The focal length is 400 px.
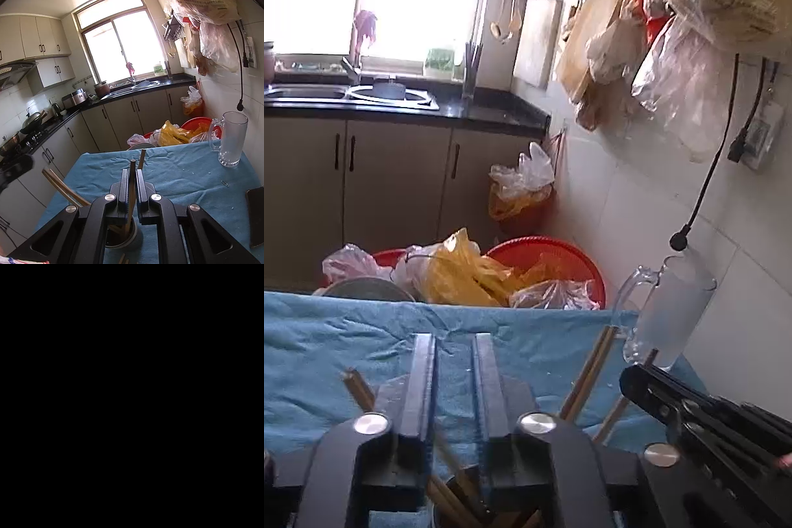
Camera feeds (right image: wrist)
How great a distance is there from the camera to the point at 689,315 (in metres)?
0.49

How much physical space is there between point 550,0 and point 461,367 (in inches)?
54.90

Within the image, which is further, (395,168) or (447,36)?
(447,36)

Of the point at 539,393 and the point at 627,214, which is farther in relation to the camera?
the point at 627,214

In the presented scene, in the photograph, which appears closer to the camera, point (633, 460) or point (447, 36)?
point (633, 460)

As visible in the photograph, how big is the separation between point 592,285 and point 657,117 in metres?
0.42

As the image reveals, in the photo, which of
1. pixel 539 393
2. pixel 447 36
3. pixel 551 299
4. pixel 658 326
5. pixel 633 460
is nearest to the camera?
pixel 633 460

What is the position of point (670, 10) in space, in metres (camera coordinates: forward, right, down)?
(0.590, 0.285, -0.450)

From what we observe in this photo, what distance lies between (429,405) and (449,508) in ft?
0.58

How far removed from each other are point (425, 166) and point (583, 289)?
76.4cm

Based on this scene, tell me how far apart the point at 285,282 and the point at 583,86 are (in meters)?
1.35

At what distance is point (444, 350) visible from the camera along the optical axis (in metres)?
0.48

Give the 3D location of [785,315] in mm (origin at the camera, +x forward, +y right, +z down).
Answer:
(522, 403, 82)

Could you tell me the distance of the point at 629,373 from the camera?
20.8 cm

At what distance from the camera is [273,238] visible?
1.32 metres

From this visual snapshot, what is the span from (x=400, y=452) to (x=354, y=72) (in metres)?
1.75

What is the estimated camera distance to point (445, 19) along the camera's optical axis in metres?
1.62

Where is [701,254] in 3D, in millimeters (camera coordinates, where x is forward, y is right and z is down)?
(711, 333, -14)

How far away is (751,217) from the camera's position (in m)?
0.60

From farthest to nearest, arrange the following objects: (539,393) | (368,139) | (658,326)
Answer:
(368,139) > (658,326) > (539,393)

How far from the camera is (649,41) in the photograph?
0.74 metres

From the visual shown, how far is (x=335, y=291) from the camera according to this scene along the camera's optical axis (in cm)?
79.4

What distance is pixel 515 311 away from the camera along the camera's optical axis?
58.2 centimetres
